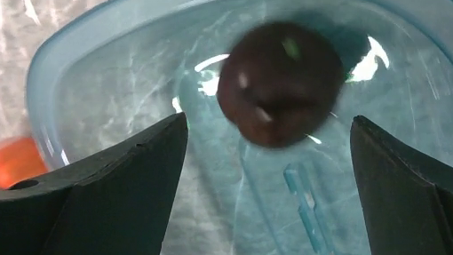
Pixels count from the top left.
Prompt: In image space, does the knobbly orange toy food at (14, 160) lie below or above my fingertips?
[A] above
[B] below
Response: B

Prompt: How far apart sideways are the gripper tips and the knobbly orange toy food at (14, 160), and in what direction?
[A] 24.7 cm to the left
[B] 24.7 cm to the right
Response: A

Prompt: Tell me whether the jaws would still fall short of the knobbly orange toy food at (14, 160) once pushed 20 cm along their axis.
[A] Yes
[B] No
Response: B

